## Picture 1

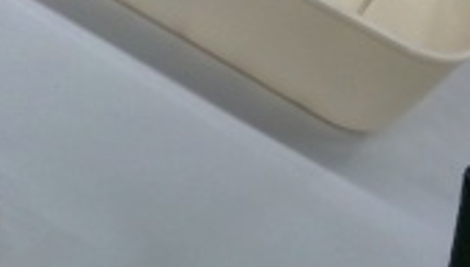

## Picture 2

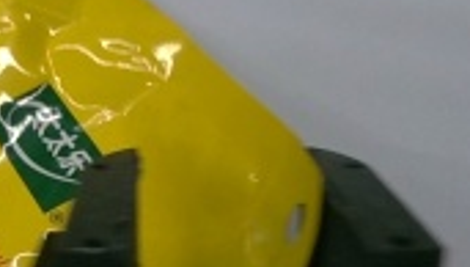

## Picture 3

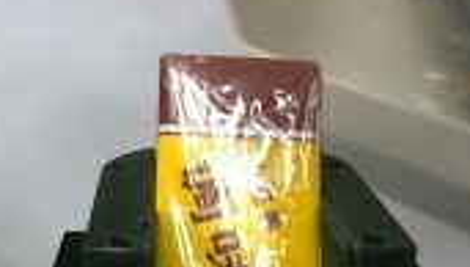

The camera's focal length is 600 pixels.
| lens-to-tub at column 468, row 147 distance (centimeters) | 21.3 |
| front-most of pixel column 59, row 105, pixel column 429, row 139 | pixel column 429, row 139 |
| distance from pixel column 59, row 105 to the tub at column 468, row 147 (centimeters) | 21.7 |
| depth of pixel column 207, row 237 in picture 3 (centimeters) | 8.7 |
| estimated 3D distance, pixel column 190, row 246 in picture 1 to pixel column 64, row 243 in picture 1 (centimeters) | 3.7 |
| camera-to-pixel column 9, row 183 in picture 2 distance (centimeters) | 13.4 |
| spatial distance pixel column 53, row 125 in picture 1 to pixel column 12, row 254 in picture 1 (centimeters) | 4.5 |
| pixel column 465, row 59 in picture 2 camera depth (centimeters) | 16.0 |
